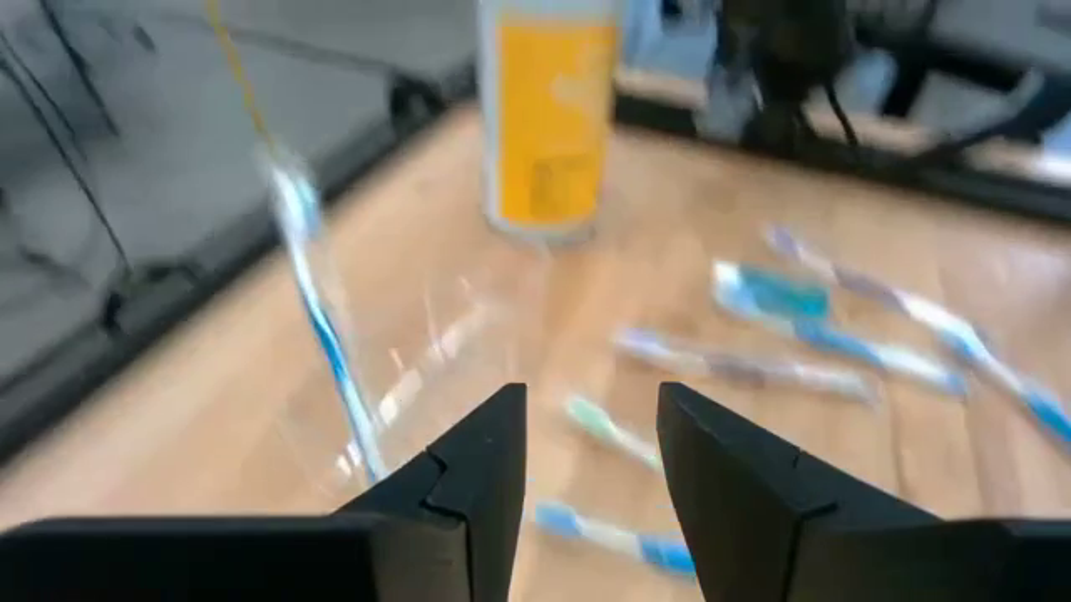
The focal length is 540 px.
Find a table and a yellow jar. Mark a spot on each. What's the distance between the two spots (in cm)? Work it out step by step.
Table: at (871, 452), depth ≈ 34.3 cm
Yellow jar: at (548, 116), depth ≈ 39.5 cm
Difference across the image ≈ 31.0 cm
Depth difference = 39.5 - 34.3 = 5.2 cm
Straight-line distance = sqrt(difference across the image^2 + depth difference^2) = sqrt(31.0^2 + 5.2^2) = 31.4 cm
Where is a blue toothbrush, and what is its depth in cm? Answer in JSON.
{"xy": [318, 301], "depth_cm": 41.1}
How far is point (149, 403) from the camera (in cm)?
34.5
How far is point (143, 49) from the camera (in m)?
2.85
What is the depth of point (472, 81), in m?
0.69
